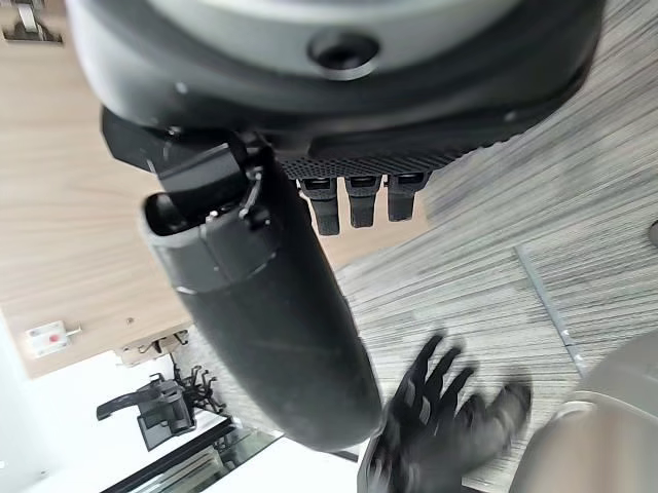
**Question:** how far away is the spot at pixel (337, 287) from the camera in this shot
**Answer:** Looks like 78 millimeters.

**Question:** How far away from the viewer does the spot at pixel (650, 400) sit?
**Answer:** About 147 millimeters.

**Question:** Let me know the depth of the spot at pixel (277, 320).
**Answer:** 64 millimeters from the camera.

